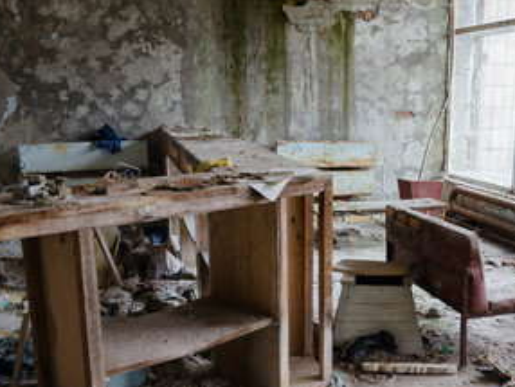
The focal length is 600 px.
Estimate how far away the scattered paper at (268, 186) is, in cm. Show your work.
Edge pixels: (249, 184), (291, 179)
Physical size ≈ 19.3 cm
Apparent size = √((291 − 249)² + (184 − 179)²) = 42 px
Depth = focal length × physical size ÷ apparent size = 600 × 19.3 ÷ 42 = 275.7 cm
